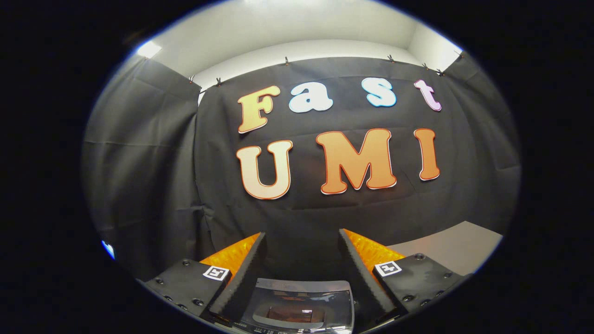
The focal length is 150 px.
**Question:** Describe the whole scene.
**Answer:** Large colourful letters reading "Fast" above "UMI" are mounted on a black cloth hung in a room with pale walls. In the foreground, a gripper's two fingers point towards the cloth, with a small black-and-white square marker near each one. The round fisheye image is surrounded by black.

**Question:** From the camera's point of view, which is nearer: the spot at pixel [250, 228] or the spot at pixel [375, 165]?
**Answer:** The spot at pixel [375, 165]

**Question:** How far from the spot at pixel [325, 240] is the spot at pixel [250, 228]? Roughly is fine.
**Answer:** Approx. 41 centimeters

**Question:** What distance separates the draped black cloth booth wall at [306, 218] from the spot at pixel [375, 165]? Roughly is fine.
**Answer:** Approx. 42 centimeters

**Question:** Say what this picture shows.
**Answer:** A fisheye view shows a gripper with two orange and black fingers facing a black cloth backdrop with big letters spelling "Fast UMI".

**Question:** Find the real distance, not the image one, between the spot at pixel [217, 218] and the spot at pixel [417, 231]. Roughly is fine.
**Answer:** Approx. 110 centimeters

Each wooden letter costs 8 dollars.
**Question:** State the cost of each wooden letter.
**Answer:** 8 dollars

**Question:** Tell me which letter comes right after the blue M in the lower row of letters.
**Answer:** The letter after the M is I, but the M is orange-brown, not blue.

